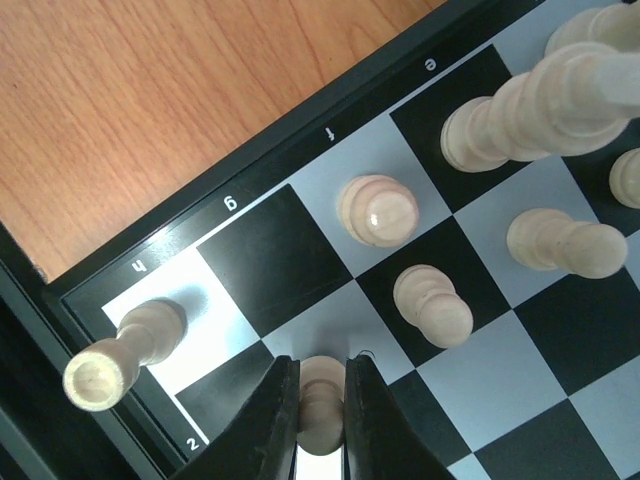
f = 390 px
The depth of pixel (22, 93) is 11.9 centimeters.
The depth of pixel (503, 439) is 11.3 centimeters.
The depth of pixel (52, 457) is 14.2 centimeters.
The depth of pixel (297, 69) is 11.7 centimeters.
The depth of pixel (449, 80) is 10.1 centimeters.
The depth of pixel (8, 263) is 15.1 centimeters.
Along the camera's viewing axis, pixel (198, 398) is 11.4 centimeters out.
The straight-line distance between pixel (22, 93) and pixel (8, 263) is 7.0 centimeters.
